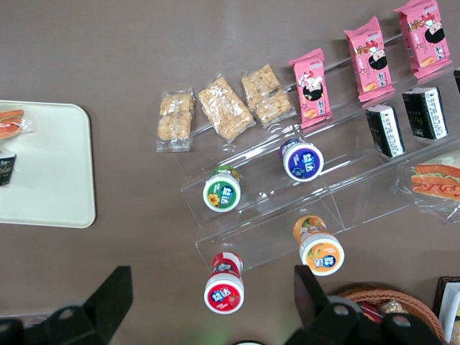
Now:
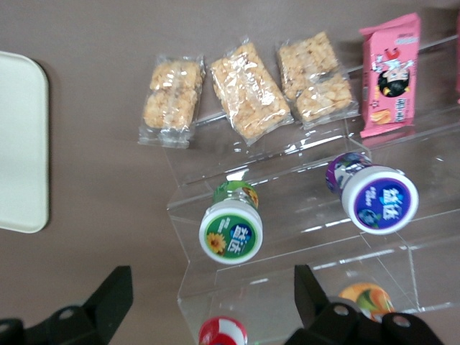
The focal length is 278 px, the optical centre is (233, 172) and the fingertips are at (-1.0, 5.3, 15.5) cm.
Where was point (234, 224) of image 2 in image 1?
[222, 186]
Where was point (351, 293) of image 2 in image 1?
[300, 222]
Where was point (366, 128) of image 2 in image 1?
[303, 122]
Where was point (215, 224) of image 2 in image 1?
[212, 188]
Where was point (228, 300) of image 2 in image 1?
[227, 240]
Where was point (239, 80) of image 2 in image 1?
[218, 101]
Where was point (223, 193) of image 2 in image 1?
[215, 172]
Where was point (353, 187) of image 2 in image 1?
[286, 156]
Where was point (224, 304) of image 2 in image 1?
[225, 243]
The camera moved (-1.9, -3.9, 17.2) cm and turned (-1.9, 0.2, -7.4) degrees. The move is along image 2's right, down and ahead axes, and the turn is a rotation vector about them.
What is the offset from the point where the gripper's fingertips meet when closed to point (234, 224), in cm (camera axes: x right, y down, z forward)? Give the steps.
Match in image 1: (222, 186)
Lens distortion: small
Without the rotation = (222, 186) rotated by (1.9, -0.2, 7.4) degrees = (220, 175)
Parallax in y = 175 - 224 = -49 px
Pixels from centre = 175 - 172 = 3 px
Depth = (focal length × move down - pixels from centre × move ahead) / parallax = (278 × (-3.9) - 3 × 17.2) / (-49) = (-1084.2 - 51.6) / (-49) = -1135.8 / (-49) = 23.2 cm
Right of the camera = (x - centre x) × depth / focal length = (234 - 233) × 23.2 / 278 = 0.1 cm
Down from the camera = (y - centre y) × depth / focal length = (224 - 172) × 23.2 / 278 = 4.3 cm
Offset = (right, down, depth) - fingertips = (0.1, 4.3, 23.2) - (-1.0, 5.3, 15.5) = (1.1, -1.0, 7.7) cm
Between the fingers? no
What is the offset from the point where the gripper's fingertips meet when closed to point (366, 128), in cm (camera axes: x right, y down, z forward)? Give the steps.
Match in image 1: (303, 122)
Lens distortion: small
Without the rotation = (303, 122) rotated by (1.9, -0.2, 7.4) degrees = (309, 122)
Parallax in x = 309 - 366 = -57 px
Pixels from centre = 309 - 233 = 76 px
Depth = (focal length × move right - pixels from centre × move ahead) / parallax = (278 × (-1.9) - 76 × 17.2) / (-57) = (-528.2 - 1307.2) / (-57) = -1835.4 / (-57) = 32.2 cm
Right of the camera ≈ 15.7 cm
Down from the camera ≈ -5.2 cm
Offset = (right, down, depth) - fingertips = (15.7, -5.2, 32.2) - (-1.0, 5.3, 15.5) = (16.7, -10.5, 16.7) cm
Between the fingers? no
